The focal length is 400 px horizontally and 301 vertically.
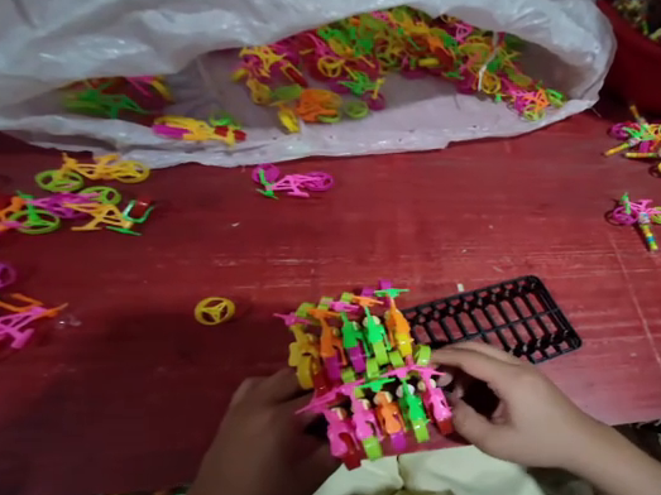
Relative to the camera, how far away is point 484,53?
49.3 cm

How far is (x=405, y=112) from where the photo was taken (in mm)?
532

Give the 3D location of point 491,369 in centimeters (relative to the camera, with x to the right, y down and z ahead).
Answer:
(10.6, 11.1, 25.0)

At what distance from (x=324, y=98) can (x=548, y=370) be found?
1.580ft

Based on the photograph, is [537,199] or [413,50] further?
[413,50]

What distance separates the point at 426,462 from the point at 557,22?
2.113 feet

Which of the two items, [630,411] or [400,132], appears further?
[400,132]

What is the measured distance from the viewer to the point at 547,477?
0.343 meters

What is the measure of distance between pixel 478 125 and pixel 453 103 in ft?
0.207

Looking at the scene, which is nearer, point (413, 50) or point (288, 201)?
point (288, 201)

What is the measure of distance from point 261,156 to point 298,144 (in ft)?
0.139

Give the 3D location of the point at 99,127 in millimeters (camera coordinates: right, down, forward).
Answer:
(-198, -149, 489)

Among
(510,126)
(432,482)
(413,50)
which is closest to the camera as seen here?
(432,482)

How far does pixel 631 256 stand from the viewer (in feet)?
1.181

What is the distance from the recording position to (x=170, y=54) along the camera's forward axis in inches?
15.57

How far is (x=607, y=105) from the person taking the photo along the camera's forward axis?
1.580 feet

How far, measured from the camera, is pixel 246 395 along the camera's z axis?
12.73 inches

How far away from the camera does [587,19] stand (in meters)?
0.396

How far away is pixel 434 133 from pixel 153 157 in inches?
11.84

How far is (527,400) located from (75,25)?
0.475 metres

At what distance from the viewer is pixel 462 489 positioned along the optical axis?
340mm

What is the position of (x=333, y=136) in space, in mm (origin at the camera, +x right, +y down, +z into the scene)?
(9, -175, 511)

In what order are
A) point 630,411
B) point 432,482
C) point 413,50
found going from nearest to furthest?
point 630,411, point 432,482, point 413,50
